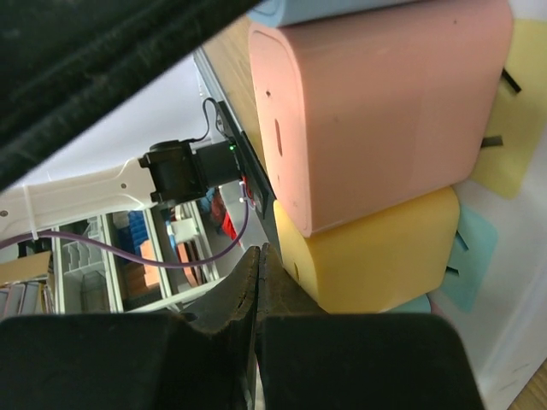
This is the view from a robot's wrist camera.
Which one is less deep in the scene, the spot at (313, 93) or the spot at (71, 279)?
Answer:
spot at (313, 93)
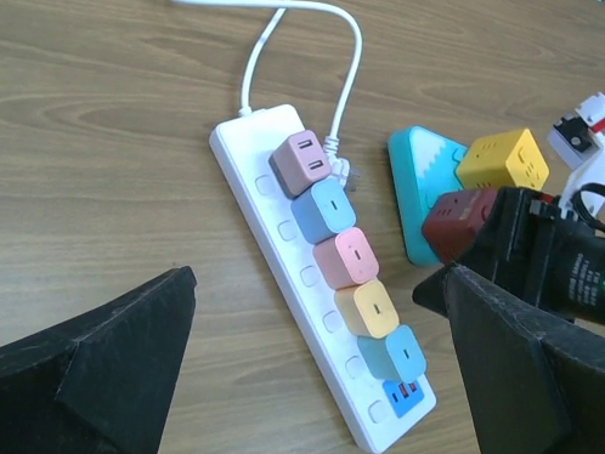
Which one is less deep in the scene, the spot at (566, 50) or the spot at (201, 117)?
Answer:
spot at (201, 117)
